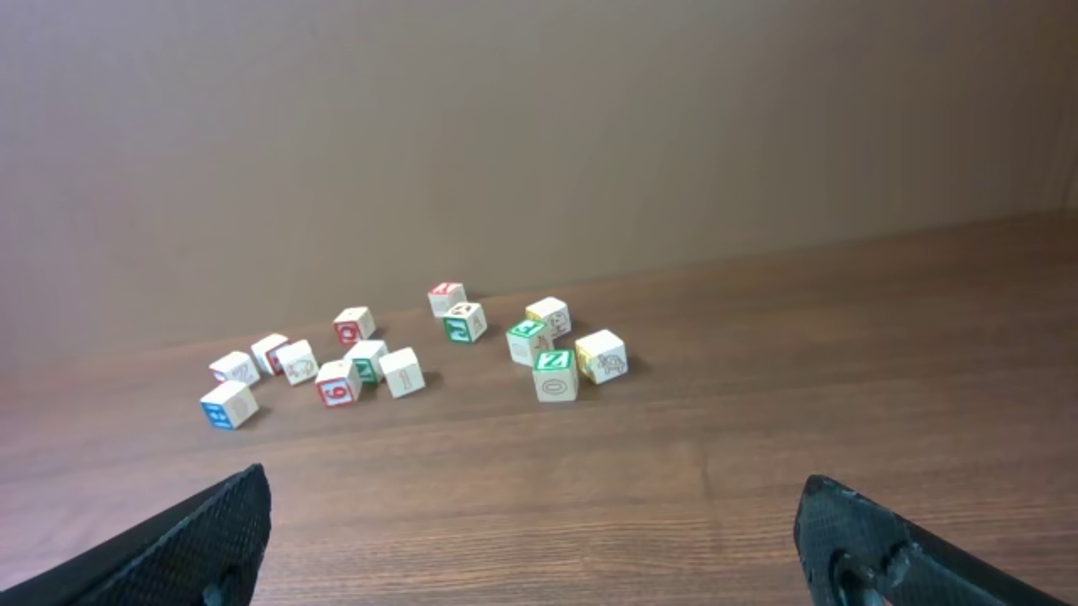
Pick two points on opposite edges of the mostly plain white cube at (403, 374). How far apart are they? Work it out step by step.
Real size ≈ 3.7 cm
Edges: (395, 353), (410, 392)
Size in the image = √((410 - 395)² + (392 - 353)²) = 42 px
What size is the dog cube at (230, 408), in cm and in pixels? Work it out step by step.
Real size ≈ 4.0 cm
Edges: (219, 386), (239, 425)
Size in the image = √((239 - 219)² + (425 - 386)²) = 44 px
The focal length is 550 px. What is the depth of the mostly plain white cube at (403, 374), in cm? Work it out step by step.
Depth = focal length · real size / size in the image = 550 · 3.7 / 42 = 48.5 cm
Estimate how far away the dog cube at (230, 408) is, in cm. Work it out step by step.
Depth = focal length · real size / size in the image = 550 · 4.0 / 44 = 50.0 cm
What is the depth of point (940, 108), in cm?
53.1
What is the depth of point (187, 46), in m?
0.537
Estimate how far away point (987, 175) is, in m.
0.557
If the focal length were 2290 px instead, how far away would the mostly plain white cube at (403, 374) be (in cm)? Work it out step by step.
Depth = focal length · real size / size in the image = 2290 · 3.7 / 42 = 201.7 cm
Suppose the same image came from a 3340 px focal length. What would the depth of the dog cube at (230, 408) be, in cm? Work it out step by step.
Depth = focal length · real size / size in the image = 3340 · 4.0 / 44 = 303.6 cm
